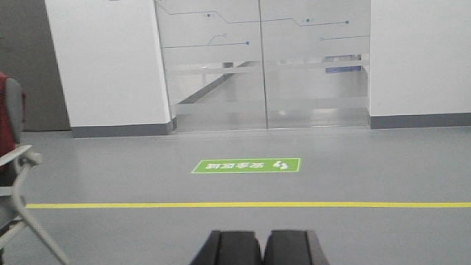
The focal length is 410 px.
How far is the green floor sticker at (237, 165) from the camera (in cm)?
283.4
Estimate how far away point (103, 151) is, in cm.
333.4
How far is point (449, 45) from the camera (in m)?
3.193
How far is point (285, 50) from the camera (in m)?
3.377
